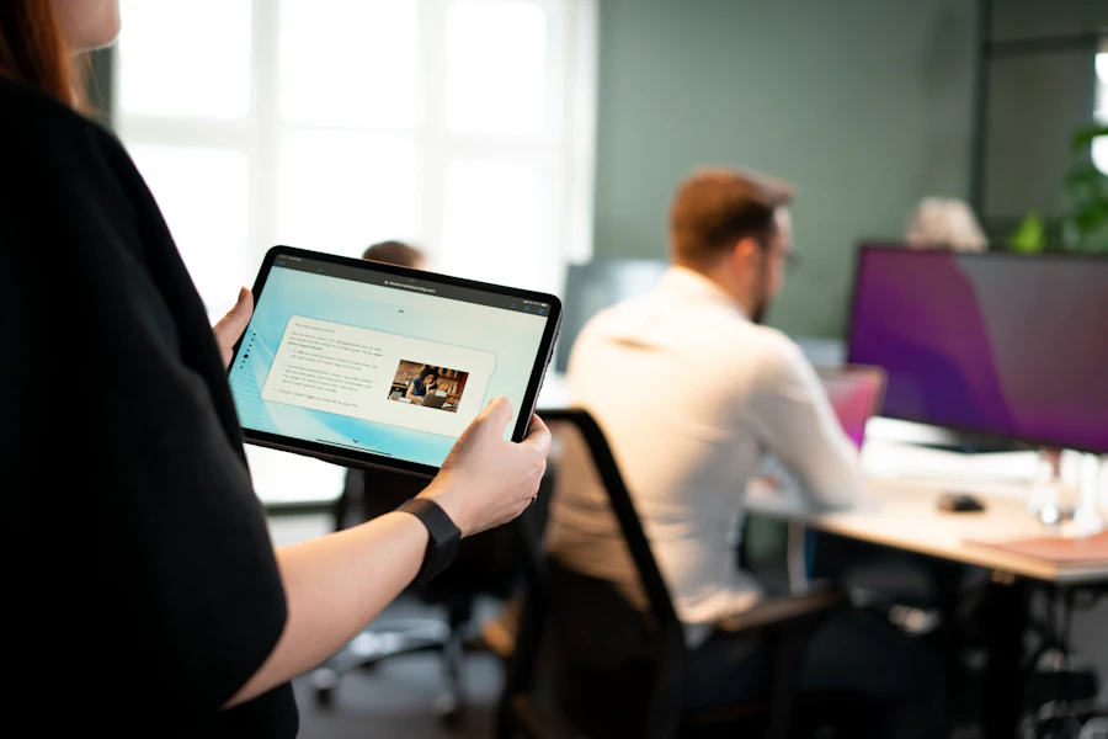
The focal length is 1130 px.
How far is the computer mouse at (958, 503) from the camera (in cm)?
222.9
